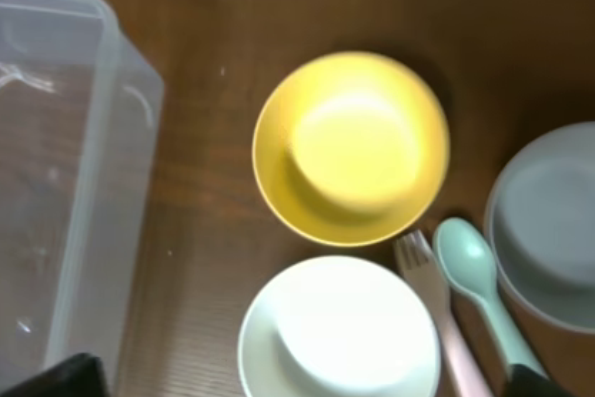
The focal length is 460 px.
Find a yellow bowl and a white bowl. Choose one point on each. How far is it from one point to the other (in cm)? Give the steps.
Yellow bowl: pixel (350, 134), depth: about 32.7 cm
White bowl: pixel (340, 373), depth: about 32.1 cm
Difference in the image plane: about 16.7 cm
Depth difference = 32.7 - 32.1 = 0.6 cm
Straight-line distance = sqrt(difference in the image plane^2 + depth difference^2) = sqrt(16.7^2 + 0.6^2) = 16.7 cm
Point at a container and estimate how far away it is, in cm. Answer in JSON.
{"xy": [4, 87], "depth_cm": 36.8}
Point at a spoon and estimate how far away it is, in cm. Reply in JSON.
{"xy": [467, 264], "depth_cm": 30.7}
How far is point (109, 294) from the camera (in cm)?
31.6
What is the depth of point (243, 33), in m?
0.344
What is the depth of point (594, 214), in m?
0.303
